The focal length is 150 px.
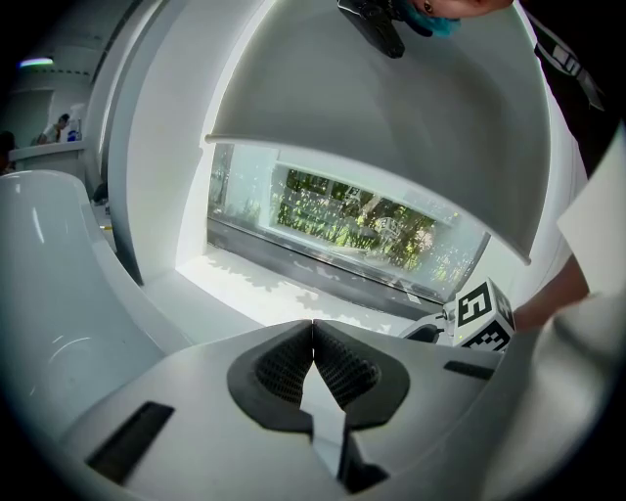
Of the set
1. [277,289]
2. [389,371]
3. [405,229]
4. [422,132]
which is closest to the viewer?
[389,371]

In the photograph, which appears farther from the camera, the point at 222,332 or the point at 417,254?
the point at 417,254

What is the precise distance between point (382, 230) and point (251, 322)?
504 millimetres

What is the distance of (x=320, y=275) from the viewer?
39.0 cm

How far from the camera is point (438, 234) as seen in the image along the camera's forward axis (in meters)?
0.448

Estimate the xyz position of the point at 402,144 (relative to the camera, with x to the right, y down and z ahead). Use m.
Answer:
(0.137, -0.163, 0.179)

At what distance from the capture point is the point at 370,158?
0.649 feet

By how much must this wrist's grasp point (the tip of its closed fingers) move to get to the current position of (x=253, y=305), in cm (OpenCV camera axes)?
(-13.8, 6.8, 18.6)

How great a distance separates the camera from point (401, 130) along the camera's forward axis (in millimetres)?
171

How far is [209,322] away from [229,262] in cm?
20.4

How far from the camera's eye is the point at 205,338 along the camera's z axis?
0.195 meters

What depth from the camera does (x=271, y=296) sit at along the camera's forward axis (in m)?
0.334

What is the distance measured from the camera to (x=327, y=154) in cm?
20.9

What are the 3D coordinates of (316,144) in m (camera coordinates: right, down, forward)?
(0.004, -0.169, 0.207)

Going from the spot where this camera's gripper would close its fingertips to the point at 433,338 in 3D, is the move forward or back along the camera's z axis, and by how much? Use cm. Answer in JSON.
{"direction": "forward", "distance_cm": 7.4}

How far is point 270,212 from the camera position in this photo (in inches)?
24.21

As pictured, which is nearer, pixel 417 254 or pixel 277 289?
pixel 277 289

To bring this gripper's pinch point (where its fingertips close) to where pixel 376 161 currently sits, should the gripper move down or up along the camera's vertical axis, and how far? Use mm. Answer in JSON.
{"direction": "up", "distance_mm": 188}

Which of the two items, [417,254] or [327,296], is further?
[417,254]

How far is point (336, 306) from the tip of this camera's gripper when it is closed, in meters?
0.278

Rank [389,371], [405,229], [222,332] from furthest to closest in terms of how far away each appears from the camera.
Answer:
[405,229] > [222,332] > [389,371]

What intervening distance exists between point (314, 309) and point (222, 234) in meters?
0.365

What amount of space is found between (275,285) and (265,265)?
0.077m

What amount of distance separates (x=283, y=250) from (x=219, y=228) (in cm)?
24.2

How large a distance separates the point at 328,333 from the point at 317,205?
53.7 cm

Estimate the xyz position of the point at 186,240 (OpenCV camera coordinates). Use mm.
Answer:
(-327, -24, 310)

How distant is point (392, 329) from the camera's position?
335mm
